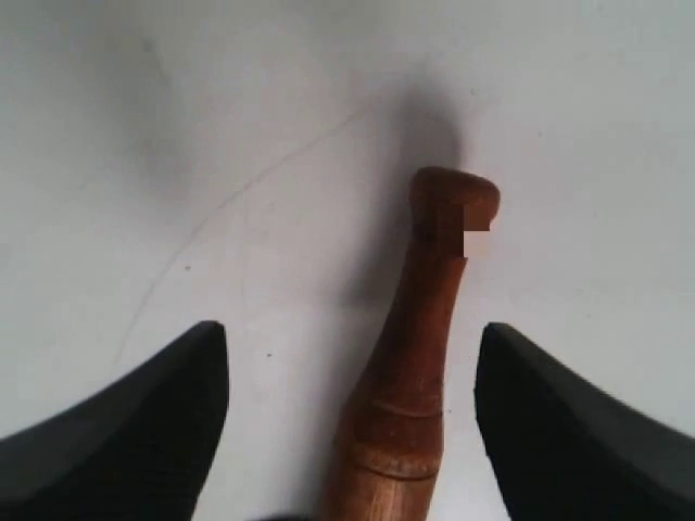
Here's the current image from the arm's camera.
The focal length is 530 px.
> Would you say the table at [163, 163] sits under 9.7 cm away from the camera?
no
> Which one is less deep in the scene, the spot at pixel [184, 443] or the spot at pixel [570, 263]? Reply in plain English.
The spot at pixel [184, 443] is closer to the camera.
> What is the depth value of the spot at pixel [401, 321]? Reply in plain English.
Depth: 14.7 cm.
> Depth to the spot at pixel [432, 88], please. Reply in plain English.
Depth: 16.0 cm.
> For this image, determine the depth of the spot at pixel [300, 25]. Reply in plain English.
Close to 15.5 cm.
> If I'm looking through this camera, how far away is the spot at pixel [603, 332]? Reply in plain English.
17.5 cm or so.
> How far away from the viewer does the spot at pixel [505, 207] sit? Reply in plain English.
About 16.7 cm.
